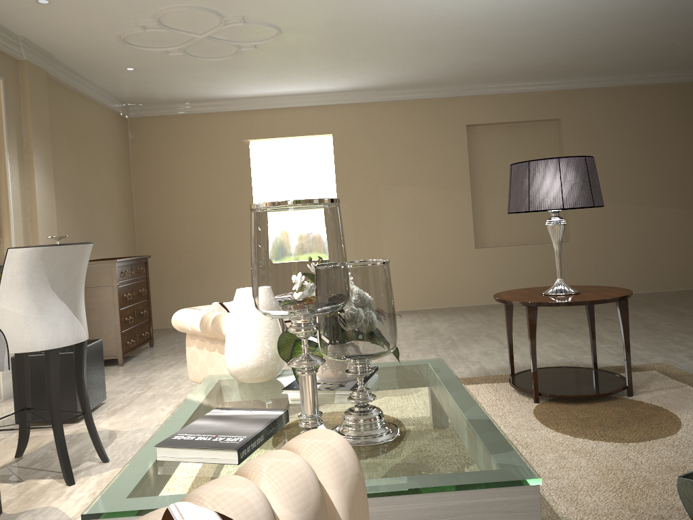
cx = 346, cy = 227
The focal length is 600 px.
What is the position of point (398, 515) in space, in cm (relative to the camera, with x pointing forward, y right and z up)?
(138, 12, -66)

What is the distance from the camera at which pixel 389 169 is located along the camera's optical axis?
6.43 meters

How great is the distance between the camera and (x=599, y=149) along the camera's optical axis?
21.2 feet

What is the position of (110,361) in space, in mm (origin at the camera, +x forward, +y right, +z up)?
(4747, -1868, -1061)

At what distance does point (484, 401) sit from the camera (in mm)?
2976

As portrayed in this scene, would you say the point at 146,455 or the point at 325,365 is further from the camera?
the point at 146,455

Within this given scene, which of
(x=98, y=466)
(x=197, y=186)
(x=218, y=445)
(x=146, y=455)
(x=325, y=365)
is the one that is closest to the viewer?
(x=218, y=445)

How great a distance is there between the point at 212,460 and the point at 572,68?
5.59 metres

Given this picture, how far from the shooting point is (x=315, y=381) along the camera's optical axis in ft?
5.05

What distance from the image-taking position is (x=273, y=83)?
581 centimetres

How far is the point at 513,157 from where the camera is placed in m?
6.60

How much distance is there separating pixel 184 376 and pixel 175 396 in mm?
504

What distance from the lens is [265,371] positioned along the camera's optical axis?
2411 mm

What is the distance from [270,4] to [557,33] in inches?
95.0

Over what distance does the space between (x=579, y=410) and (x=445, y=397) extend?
2.90m

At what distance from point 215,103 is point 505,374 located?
4.31 meters

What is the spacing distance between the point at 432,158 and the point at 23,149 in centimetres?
391

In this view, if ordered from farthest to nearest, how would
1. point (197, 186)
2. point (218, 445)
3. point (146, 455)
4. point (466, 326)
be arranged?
point (146, 455) > point (197, 186) > point (466, 326) > point (218, 445)

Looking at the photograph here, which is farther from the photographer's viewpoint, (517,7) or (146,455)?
(146,455)

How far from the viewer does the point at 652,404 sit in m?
2.75

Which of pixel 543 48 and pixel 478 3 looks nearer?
pixel 478 3

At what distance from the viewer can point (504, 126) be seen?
21.6 ft

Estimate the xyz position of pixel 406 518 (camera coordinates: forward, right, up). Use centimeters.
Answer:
(138, 14, -67)
